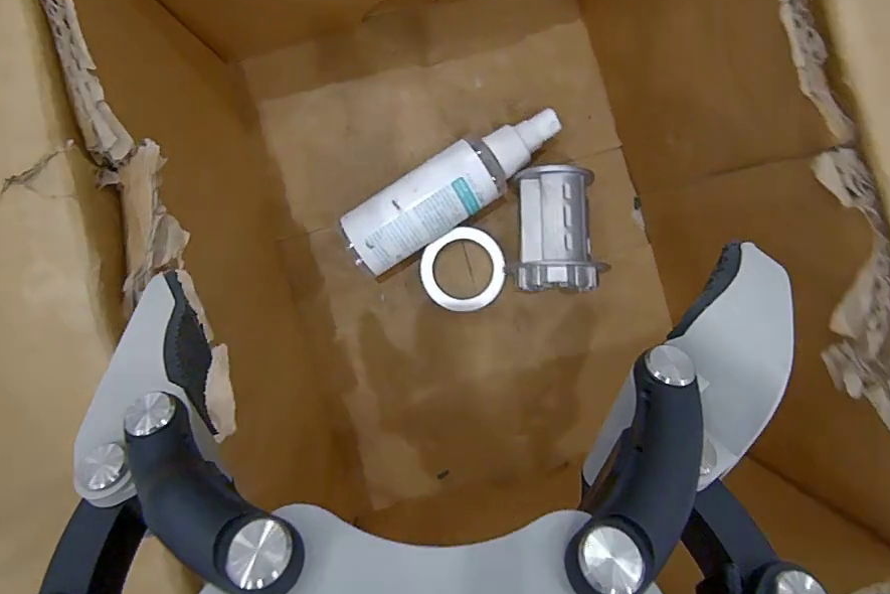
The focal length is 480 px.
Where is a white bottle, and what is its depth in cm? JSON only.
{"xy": [465, 177], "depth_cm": 26.2}
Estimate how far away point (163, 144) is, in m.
0.189
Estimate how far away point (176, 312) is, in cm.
10.2
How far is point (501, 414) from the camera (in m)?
0.293
